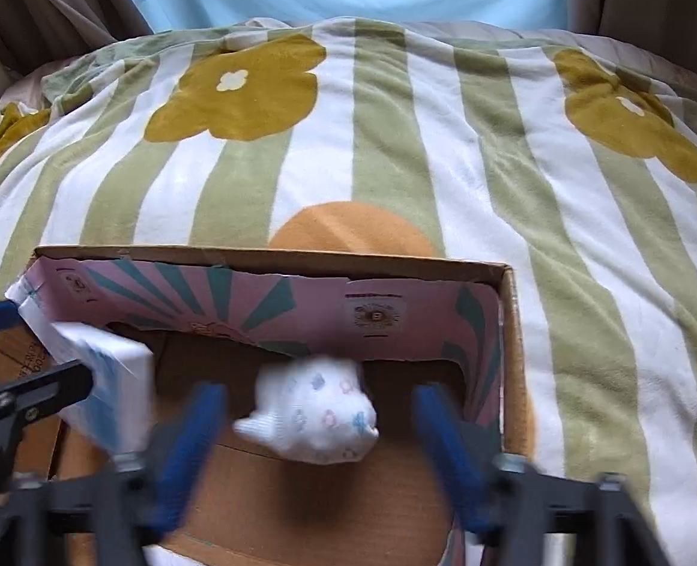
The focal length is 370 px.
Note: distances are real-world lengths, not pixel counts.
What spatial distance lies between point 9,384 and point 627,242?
0.426 meters

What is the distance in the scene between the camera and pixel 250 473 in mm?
202

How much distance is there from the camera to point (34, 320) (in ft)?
0.655

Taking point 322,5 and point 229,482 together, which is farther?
point 322,5

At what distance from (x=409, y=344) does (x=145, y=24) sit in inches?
40.03

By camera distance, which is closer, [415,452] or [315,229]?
[415,452]

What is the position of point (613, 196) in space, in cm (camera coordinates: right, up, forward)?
(26.8, 8.8, 29.3)

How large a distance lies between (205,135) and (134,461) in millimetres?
394

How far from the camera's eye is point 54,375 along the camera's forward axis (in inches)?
4.26

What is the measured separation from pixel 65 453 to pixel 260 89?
0.454 metres

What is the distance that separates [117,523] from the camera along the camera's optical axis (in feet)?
0.164

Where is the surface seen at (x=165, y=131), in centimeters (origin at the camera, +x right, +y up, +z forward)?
(-23.0, 19.8, 40.1)

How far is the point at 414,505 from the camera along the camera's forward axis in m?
0.181

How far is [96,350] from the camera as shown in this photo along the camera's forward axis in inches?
5.73

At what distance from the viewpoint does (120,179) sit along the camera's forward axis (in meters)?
0.334

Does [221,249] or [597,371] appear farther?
[597,371]

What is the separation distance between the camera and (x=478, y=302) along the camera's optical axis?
16.1 cm

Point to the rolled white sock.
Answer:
(316, 416)
